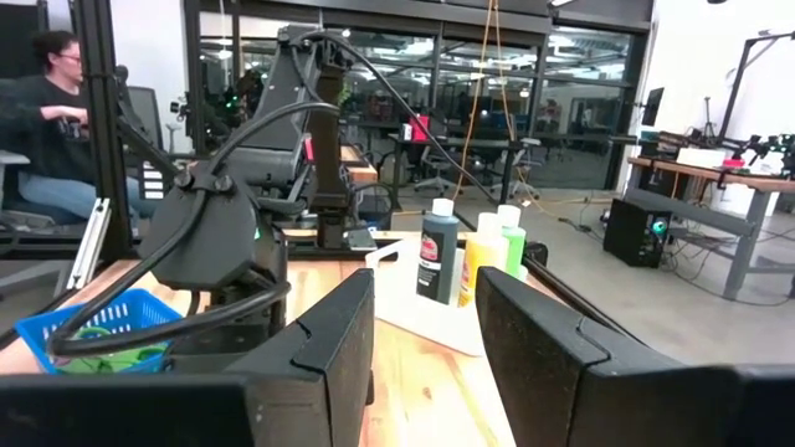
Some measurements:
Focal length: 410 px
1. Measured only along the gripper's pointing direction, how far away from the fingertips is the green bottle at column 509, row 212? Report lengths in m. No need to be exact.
Approximately 0.39 meters.
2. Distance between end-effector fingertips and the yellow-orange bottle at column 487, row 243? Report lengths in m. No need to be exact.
Around 0.36 meters, I'd say.
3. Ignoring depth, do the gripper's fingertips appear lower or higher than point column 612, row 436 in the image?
The gripper's fingertips are higher in the image.
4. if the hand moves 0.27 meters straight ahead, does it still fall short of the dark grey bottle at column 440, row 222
Yep.
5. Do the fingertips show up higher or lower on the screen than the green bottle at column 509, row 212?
In the shot, the fingertips appear lower than the green bottle at column 509, row 212.
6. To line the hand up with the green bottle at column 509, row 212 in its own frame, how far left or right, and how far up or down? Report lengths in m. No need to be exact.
The in-plane displacement from the gripper axis to the green bottle at column 509, row 212 amounts to 0.13 meters right and 0.11 meters down.
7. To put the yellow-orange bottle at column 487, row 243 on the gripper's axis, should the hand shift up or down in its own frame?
Move down.
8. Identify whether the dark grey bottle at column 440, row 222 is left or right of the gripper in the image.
Right, no doubt.
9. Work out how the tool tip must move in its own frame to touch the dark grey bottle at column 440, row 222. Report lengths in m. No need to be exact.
It's 0.05 meters right, 0.13 meters down and 0.41 meters forward in the gripper's frame.
